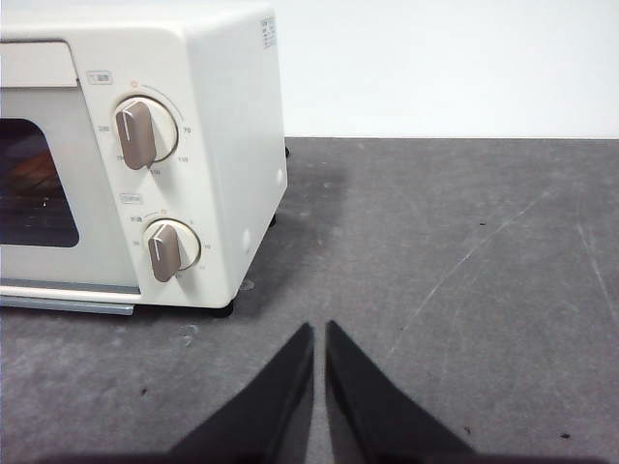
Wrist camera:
what is distance of the surface at 247,362 to the camera
I need it in inches. A rough figure will do. Use a full sentence.
The distance between the lens and the surface at 247,362 is 12 in.
Hey, which is nearer the camera, the surface at 267,356 or the surface at 461,97? Use a full sentence.
Out of the surface at 267,356 and the surface at 461,97, closest to the camera is the surface at 267,356.
Please compare the surface at 298,372 and the surface at 584,146 and say which is nearer to the camera. Use a full sentence.
Of the surface at 298,372 and the surface at 584,146, the one in front from the camera's view is the surface at 298,372.
Is it the surface at 379,275 or the surface at 396,135 that's closer to the camera? Use a full sentence.
Between the surface at 379,275 and the surface at 396,135, the one more in the foreground is the surface at 379,275.
Find the real distance, not the image one, between the surface at 379,275 and the surface at 584,146. I need it in inches. A rough figure will do. Use a full sentence.
The actual distance between the surface at 379,275 and the surface at 584,146 is close to 19 in.
